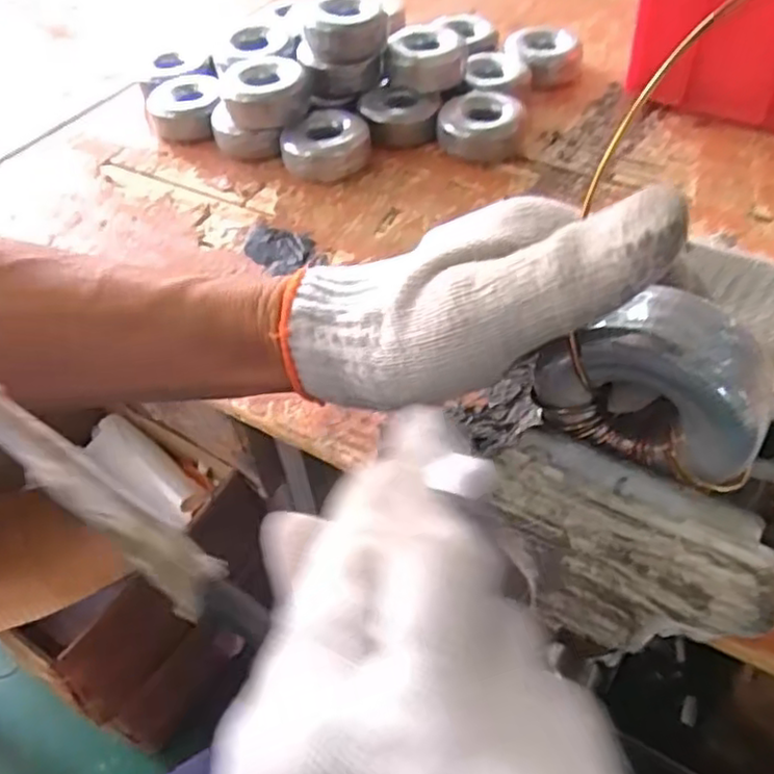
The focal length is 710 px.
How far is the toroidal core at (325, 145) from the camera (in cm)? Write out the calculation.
Endpoints: (279, 145), (371, 145)
True span ≈ 7.7 cm
Apparent span = 371 - 279 = 92 px
Depth = focal length × true span / apparent span = 710 × 7.7 / 92 = 59.4 cm
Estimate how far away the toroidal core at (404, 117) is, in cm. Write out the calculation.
Endpoints: (357, 104), (441, 104)
True span ≈ 7.3 cm
Apparent span = 441 - 357 = 84 px
Depth = focal length × true span / apparent span = 710 × 7.3 / 84 = 61.7 cm
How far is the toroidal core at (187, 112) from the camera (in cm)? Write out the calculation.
Endpoints: (145, 101), (218, 101)
True span ≈ 6.8 cm
Apparent span = 218 - 145 = 73 px
Depth = focal length × true span / apparent span = 710 × 6.8 / 73 = 66.1 cm
